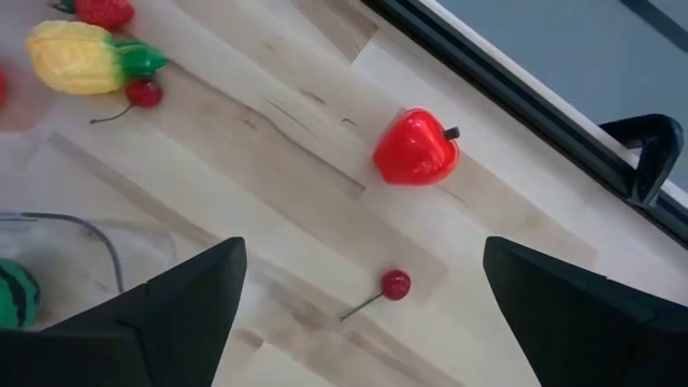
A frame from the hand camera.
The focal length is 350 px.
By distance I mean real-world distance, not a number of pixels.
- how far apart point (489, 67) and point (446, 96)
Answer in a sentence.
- I get 0.041 metres.
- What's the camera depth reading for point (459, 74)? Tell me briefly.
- Approximately 0.300 metres.
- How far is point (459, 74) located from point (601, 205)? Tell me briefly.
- Close to 0.176 metres.
